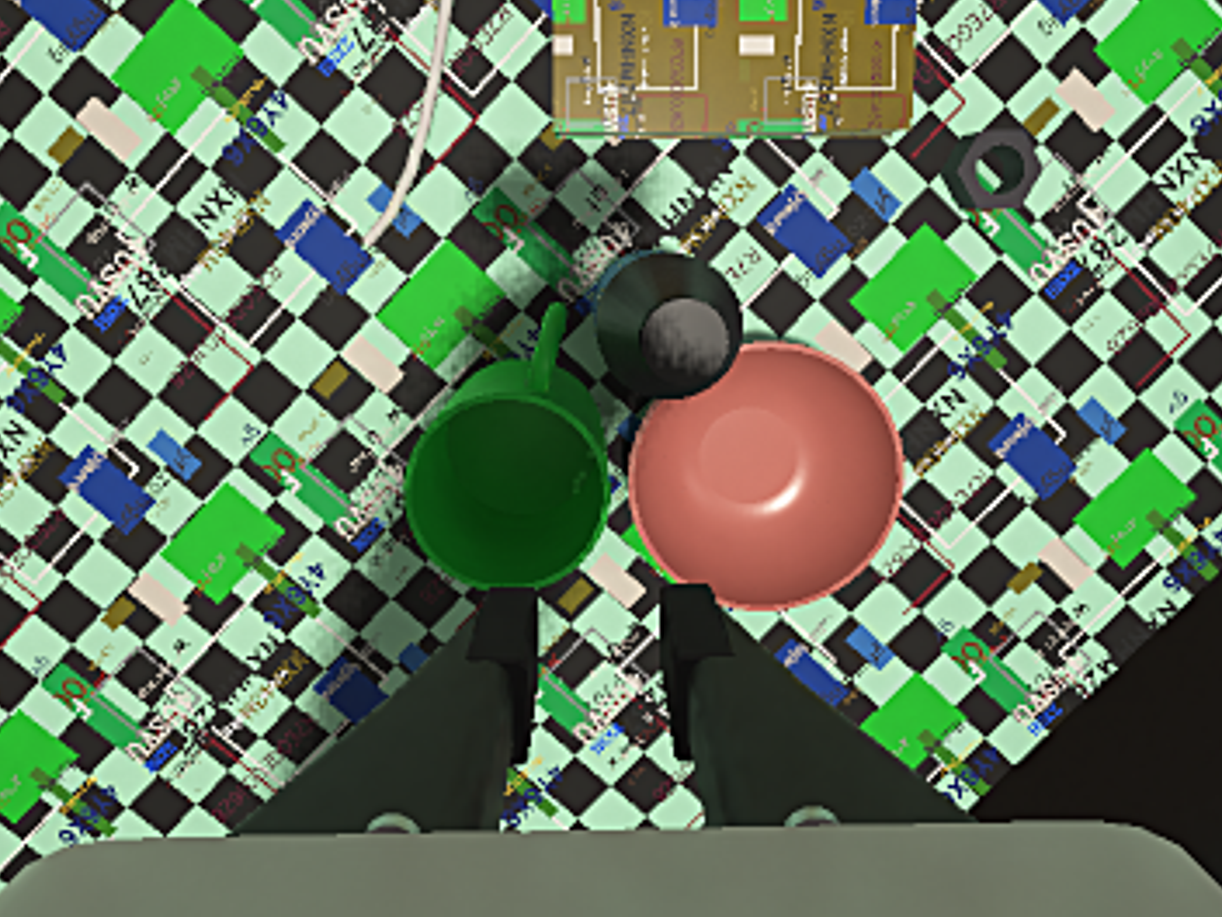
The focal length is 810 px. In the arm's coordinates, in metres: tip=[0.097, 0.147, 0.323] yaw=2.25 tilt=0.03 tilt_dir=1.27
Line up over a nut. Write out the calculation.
Nut: at (1011, 161)
Spot straight below the gripper: (585, 357)
Gap right in the picture ≈ 0.221 m
Gap up in the picture ≈ 0.100 m
Picture right, in the arm's axes = (cos(yaw), sin(yaw)) = (cos(2.25), sin(2.25)) = (-0.628, 0.778)
Picture up, in the arm's axes = (-sin(yaw), cos(yaw)) = (-0.778, -0.628)
Move = gap right × picture right + gap up × picture up = 0.221 × (-0.628, 0.778) + 0.100 × (-0.778, -0.628) = (-0.217, 0.109) m
Goal = tip + move = (0.097, 0.147) + (-0.217, 0.109) = (-0.120, 0.256) m
Distance to move = √((-0.217)² + 0.109²) = 0.243 m
Lined up before moving (within 0.02 m)? 0.243 ≥ 0.02, so no
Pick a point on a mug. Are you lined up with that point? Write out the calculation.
Mug: at (512, 474)
Spot straight below the gripper: (585, 357)
Gap right in the picture ≈ -0.041 m
Gap up in the picture ≈ -0.062 m
Picture right, in the arm's axes = (cos(yaw), sin(yaw)) = (cos(2.25), sin(2.25)) = (-0.628, 0.778)
Picture up, in the arm's axes = (-sin(yaw), cos(yaw)) = (-0.778, -0.628)
Move = gap right × picture right + gap up × picture up = -0.041 × (-0.628, 0.778) + (-0.062) × (-0.778, -0.628) = (0.074, 0.007) m
Goal = tip + move = (0.097, 0.147) + (0.074, 0.007) = (0.171, 0.154) m
Distance to move = √(0.074² + 0.007²) = 0.074 m
Lined up (within 0.02 m)? 0.074 ≥ 0.02, so no
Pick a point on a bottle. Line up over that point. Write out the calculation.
Bottle: at (671, 328)
Spot straight below the gripper: (585, 357)
Gap right in the picture ≈ 0.029 m
Gap up in the picture ≈ 0.033 m
Picture right, in the arm's axes = (cos(yaw), sin(yaw)) = (cos(2.25), sin(2.25)) = (-0.628, 0.778)
Picture up, in the arm's axes = (-sin(yaw), cos(yaw)) = (-0.778, -0.628)
Move = gap right × picture right + gap up × picture up = 0.029 × (-0.628, 0.778) + 0.033 × (-0.778, -0.628) = (-0.044, 0.002) m
Goal = tip + move = (0.097, 0.147) + (-0.044, 0.002) = (0.053, 0.149) m
Distance to move = √((-0.044)² + 0.002²) = 0.044 m
Lined up before moving (within 0.02 m)? 0.044 ≥ 0.02, so no
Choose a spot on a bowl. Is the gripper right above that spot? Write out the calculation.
Bowl: at (768, 481)
Spot straight below the gripper: (585, 357)
Gap right in the picture ≈ 0.098 m
Gap up in the picture ≈ -0.069 m
Picture right, in the arm's axes = (cos(yaw), sin(yaw)) = (cos(2.25), sin(2.25)) = (-0.628, 0.778)
Picture up, in the arm's axes = (-sin(yaw), cos(yaw)) = (-0.778, -0.628)
Move = gap right × picture right + gap up × picture up = 0.098 × (-0.628, 0.778) + (-0.069) × (-0.778, -0.628) = (-0.008, 0.120) m
Goal = tip + move = (0.097, 0.147) + (-0.008, 0.120) = (0.089, 0.267) m
Distance to move = √((-0.008)² + 0.120²) = 0.120 m
Lined up (within 0.02 m)? 0.120 ≥ 0.02, so no
